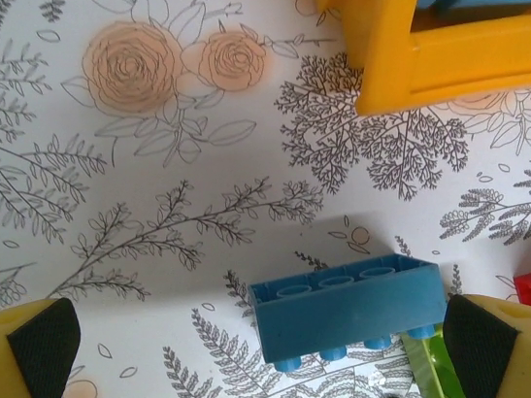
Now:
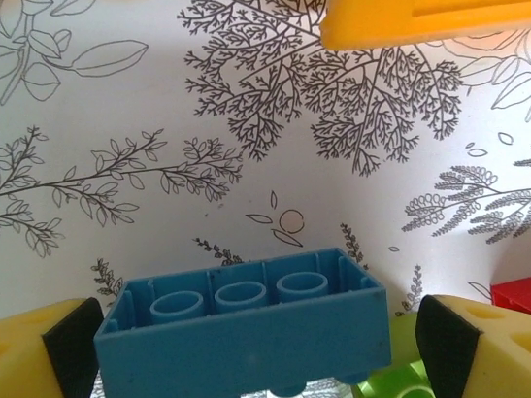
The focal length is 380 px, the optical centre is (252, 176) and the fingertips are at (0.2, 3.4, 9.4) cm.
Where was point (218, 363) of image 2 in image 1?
[336, 319]
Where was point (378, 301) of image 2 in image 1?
[433, 272]
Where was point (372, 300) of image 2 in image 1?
[429, 272]
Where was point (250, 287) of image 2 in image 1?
[342, 279]
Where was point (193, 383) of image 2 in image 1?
[318, 335]
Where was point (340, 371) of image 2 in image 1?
[413, 323]
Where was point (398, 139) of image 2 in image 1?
[428, 173]
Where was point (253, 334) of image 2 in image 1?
[356, 298]
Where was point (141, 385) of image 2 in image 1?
[286, 337]
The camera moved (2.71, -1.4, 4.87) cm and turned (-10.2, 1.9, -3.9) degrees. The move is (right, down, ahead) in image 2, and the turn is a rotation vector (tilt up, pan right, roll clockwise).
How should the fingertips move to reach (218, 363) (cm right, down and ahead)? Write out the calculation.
In image 1: (336, 319)
Lens distortion: small
Corrected for the turn = (336, 319) rotated by (10.2, -1.9, 3.9) degrees = (312, 250)
Shift in y = 250 - 363 = -113 px
Pixels from centre = 250 - 176 = 74 px
Depth = (focal length · move down - pixels from centre · move ahead) / shift = (380 · (-1.4) - 74 · 4.87) / (-113) = (-532 - 360.38) / (-113) = -892.38 / (-113) = 7.9 cm
Right of the camera = (x - centre x) · depth / focal length = (218 - 252) · 7.9 / 380 = -0.7 cm
Down from the camera = (y - centre y) · depth / focal length = (363 - 176) · 7.9 / 380 = 3.9 cm
From the fingertips = (right, down, depth) - fingertips = (-0.7, 3.9, 7.9) - (0.2, 3.4, 9.4) = (-0.9, 0.5, -1.5) cm
If I closed now, would that point be between the fingertips? yes
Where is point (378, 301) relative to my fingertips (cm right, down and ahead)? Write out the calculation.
In image 1: (433, 272)
Lens distortion: small
Corrected for the turn = (433, 272) rotated by (10.2, -1.9, 3.9) degrees = (408, 213)
Shift in y = 213 - 301 = -88 px
Pixels from centre = 213 - 176 = 37 px
Depth = (focal length · move down - pixels from centre · move ahead) / shift = (380 · (-1.4) - 37 · 4.87) / (-88) = (-532 - 180.19) / (-88) = -712.19 / (-88) = 8.1 cm
Right of the camera = (x - centre x) · depth / focal length = (378 - 252) · 8.1 / 380 = 2.7 cm
Down from the camera = (y - centre y) · depth / focal length = (301 - 176) · 8.1 / 380 = 2.7 cm
From the fingertips = (right, down, depth) - fingertips = (2.7, 2.7, 8.1) - (0.2, 3.4, 9.4) = (2.5, -0.7, -1.3) cm
If I closed now, would that point be between the fingertips? maybe
